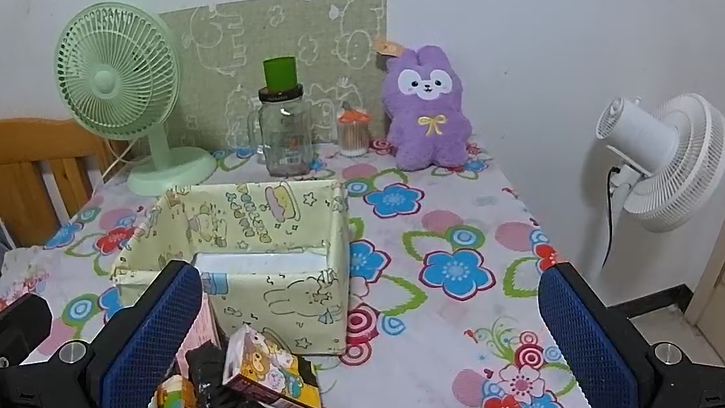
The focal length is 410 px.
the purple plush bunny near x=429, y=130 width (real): 12 centimetres.
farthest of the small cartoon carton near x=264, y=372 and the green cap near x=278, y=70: The green cap.
